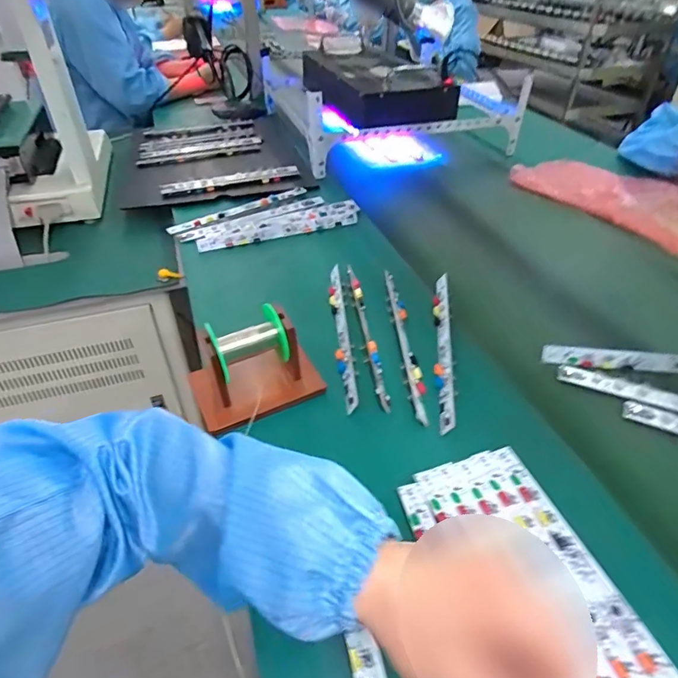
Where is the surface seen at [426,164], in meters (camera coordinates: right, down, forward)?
(0.206, -0.411, 1.098)

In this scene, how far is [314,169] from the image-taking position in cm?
101.5

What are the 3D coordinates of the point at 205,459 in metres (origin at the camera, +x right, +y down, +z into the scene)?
(-0.091, 0.082, 0.317)

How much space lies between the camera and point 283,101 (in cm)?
135.4

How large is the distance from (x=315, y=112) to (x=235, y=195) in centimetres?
23.1

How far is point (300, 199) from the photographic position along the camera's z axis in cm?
92.9

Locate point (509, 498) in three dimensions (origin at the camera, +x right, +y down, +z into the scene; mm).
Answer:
(159, 150, 435)

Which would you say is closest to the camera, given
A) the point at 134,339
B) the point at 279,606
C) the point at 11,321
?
the point at 279,606

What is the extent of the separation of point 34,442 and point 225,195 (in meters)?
0.727

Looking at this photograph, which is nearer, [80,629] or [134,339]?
[134,339]

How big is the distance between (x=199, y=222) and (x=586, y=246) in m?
0.704

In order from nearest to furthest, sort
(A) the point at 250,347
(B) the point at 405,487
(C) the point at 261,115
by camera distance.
(B) the point at 405,487 < (A) the point at 250,347 < (C) the point at 261,115

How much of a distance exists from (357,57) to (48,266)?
95.2 centimetres

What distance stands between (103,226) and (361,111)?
58.8 centimetres

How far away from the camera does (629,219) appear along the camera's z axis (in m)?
0.875

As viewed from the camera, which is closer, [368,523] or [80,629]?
[368,523]

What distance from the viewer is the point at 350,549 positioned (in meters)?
0.258

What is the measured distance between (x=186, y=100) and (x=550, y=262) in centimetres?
122.1

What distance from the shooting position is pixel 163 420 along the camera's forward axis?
1.104 ft

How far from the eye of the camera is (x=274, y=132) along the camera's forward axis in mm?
1266

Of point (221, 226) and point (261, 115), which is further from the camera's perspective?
point (261, 115)

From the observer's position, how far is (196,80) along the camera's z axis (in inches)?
56.56

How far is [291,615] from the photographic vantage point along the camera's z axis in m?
0.247
